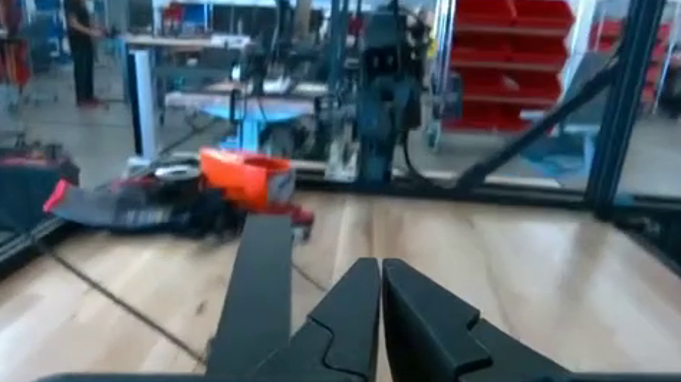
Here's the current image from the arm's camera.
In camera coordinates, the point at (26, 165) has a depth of 2.61 m.
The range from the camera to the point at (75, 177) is 2.70 m.
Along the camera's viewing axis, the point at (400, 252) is 0.56 m out.
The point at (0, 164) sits 2.62 m from the camera.
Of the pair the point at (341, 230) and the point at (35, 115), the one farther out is the point at (35, 115).
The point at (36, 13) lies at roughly 4.12 m from the camera.
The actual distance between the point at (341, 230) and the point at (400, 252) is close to 0.09 m.
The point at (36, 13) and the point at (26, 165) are 2.28 m apart.
